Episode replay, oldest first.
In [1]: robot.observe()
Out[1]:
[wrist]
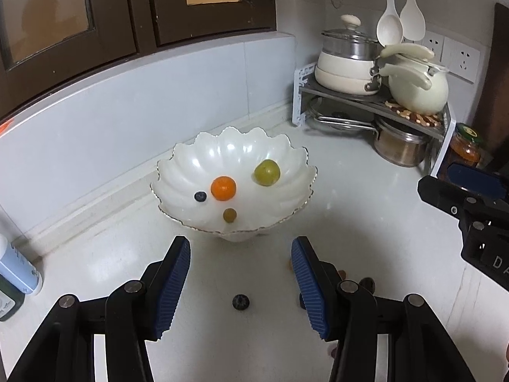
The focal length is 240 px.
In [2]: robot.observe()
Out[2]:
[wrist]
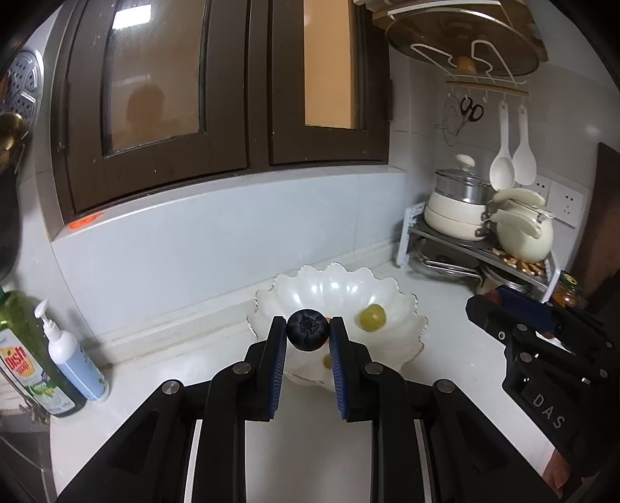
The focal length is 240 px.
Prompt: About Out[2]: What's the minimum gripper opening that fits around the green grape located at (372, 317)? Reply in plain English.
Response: The green grape located at (372, 317) has a width of 5.2 cm.

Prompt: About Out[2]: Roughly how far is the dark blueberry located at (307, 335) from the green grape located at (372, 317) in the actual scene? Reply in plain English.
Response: The green grape located at (372, 317) lies at a distance from the dark blueberry located at (307, 335) of about 29.8 cm.

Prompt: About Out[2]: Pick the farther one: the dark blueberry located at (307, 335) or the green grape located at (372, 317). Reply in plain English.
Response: Comparing how far the dark blueberry located at (307, 335) and the green grape located at (372, 317) are from the camera, the farther is the green grape.

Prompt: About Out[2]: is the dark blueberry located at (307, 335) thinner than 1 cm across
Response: No

